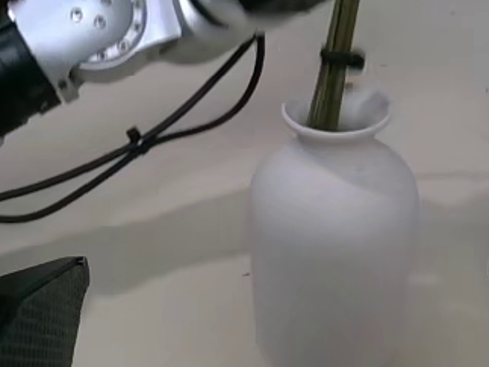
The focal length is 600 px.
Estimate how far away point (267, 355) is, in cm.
30.1
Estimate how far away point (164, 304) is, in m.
0.34
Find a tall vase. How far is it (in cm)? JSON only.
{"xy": [335, 202], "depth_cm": 23.5}
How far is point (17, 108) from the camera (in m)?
0.29
